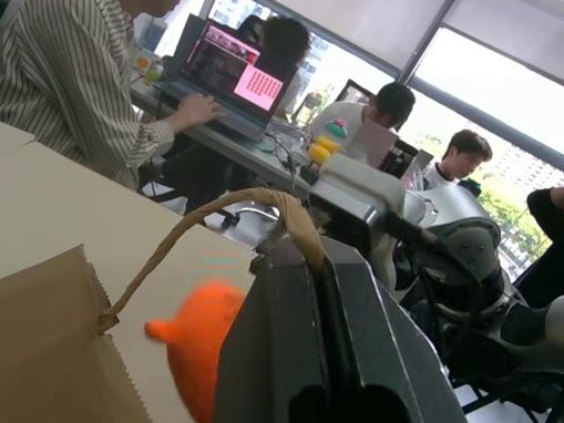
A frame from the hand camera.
pixel column 219, row 60 distance to camera: 143 centimeters
pixel column 197, row 74 camera range: 144 centimeters
nearer item, pixel column 448, row 222 vs pixel column 134, row 125: Pixel column 448, row 222
range to pixel column 216, row 137: 123 centimeters
more distant of pixel column 306, row 247 / pixel column 208, row 29: Pixel column 208, row 29
spatial distance pixel column 216, row 137 to pixel column 219, row 60: 35 centimeters
